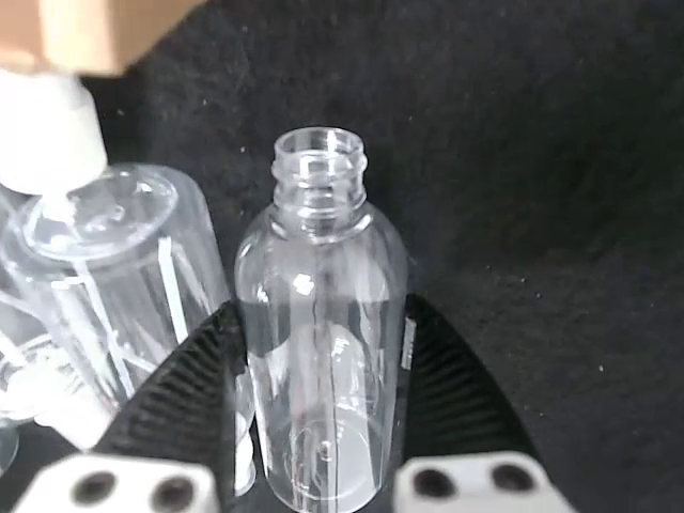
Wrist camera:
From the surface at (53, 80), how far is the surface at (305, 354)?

about 78 millimetres

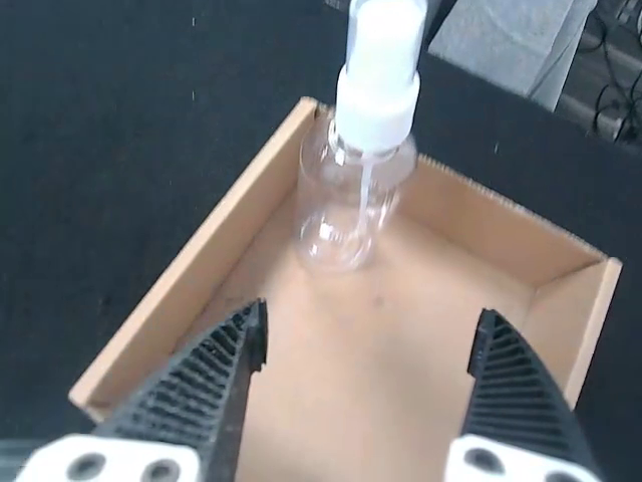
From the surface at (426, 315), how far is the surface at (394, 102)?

about 133 millimetres

